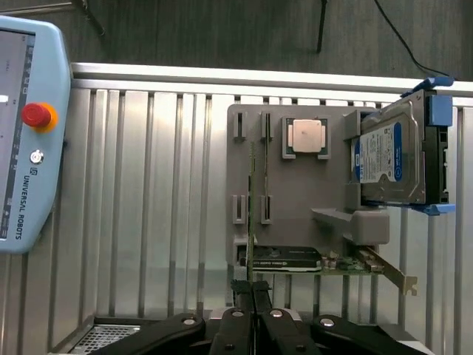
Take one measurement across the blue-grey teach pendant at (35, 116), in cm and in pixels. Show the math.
Physical span ≈ 27.9 cm
Edge pixels: (35, 21), (35, 241)
Span in pixels = 241 - 21 = 220 px
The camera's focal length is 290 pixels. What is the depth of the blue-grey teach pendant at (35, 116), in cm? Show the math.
Depth = focal length · physical span / span in pixels = 290 · 27.9 / 220 = 36.8 cm
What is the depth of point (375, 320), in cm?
39.7
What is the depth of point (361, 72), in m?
1.275
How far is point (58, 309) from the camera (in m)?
0.384
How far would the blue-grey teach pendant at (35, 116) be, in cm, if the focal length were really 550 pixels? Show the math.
Depth = focal length · physical span / span in pixels = 550 · 27.9 / 220 = 69.8 cm
